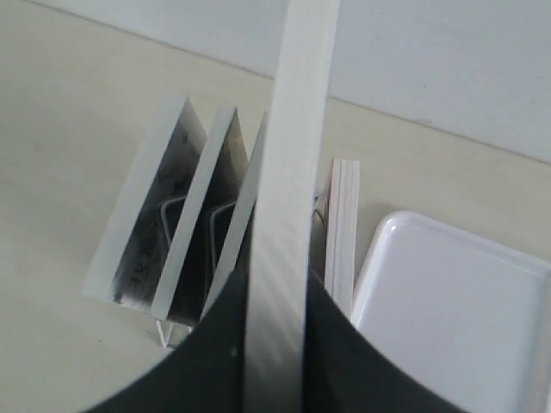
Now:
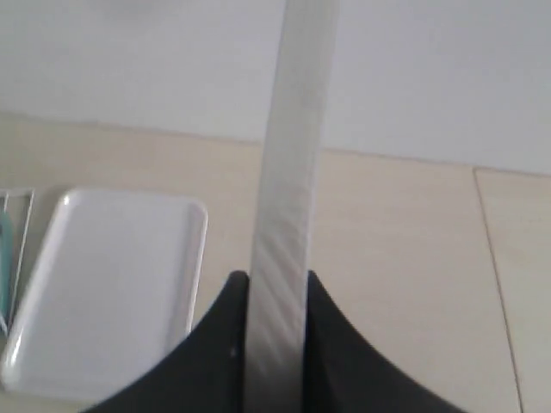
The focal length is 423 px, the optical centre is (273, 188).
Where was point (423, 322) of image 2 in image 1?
out of view
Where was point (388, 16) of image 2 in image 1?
out of view
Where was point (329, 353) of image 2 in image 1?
on the gripper
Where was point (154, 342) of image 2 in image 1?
out of view
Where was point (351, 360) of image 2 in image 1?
on the gripper
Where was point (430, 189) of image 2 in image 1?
out of view
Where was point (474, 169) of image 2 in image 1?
out of view
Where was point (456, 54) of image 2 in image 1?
out of view
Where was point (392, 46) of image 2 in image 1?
out of view
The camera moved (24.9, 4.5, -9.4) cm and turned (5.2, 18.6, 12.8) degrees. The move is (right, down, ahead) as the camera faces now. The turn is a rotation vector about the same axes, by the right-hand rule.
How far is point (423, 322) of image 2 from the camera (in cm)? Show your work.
In image 1: out of view, so can't triangulate
Depth by eye ≈ 54.7 cm
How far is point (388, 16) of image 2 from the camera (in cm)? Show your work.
In image 1: out of view, so can't triangulate
Depth by eye ≈ 40.4 cm
